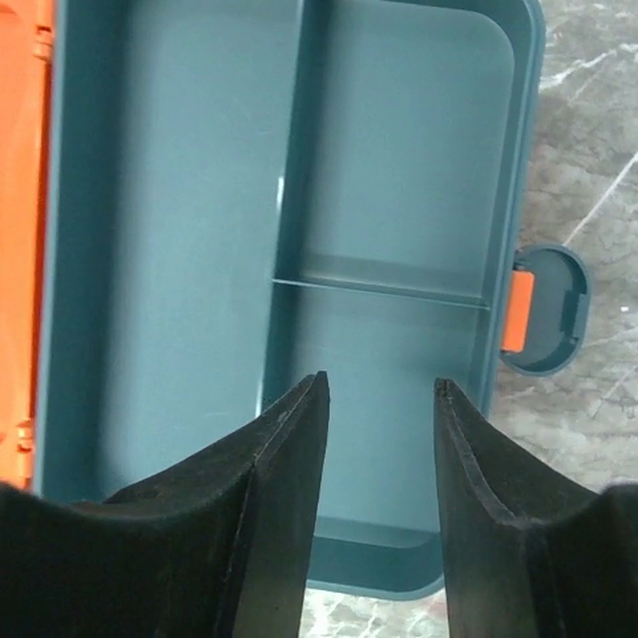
The lateral move that lines the hand up with the teal divided tray at x=293, y=133 is 3.2 cm left.
